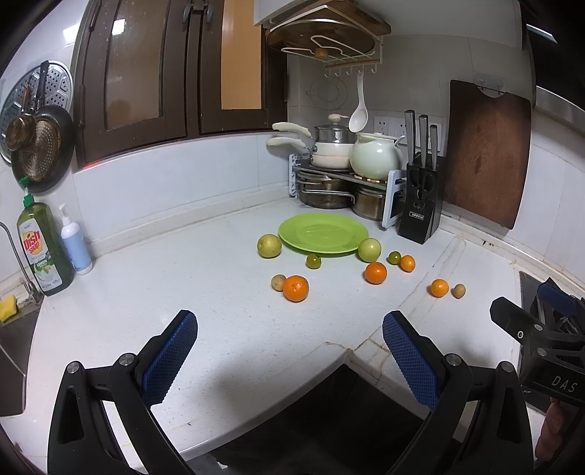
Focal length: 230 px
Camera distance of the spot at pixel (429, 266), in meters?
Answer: 0.428
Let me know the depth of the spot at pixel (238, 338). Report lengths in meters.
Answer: 0.284
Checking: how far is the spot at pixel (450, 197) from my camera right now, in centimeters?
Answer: 53.7
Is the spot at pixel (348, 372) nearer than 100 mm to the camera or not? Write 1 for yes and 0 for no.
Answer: 0
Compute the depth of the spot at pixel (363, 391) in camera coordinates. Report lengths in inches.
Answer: 10.1
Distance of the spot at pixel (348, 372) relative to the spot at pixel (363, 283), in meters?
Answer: 0.172
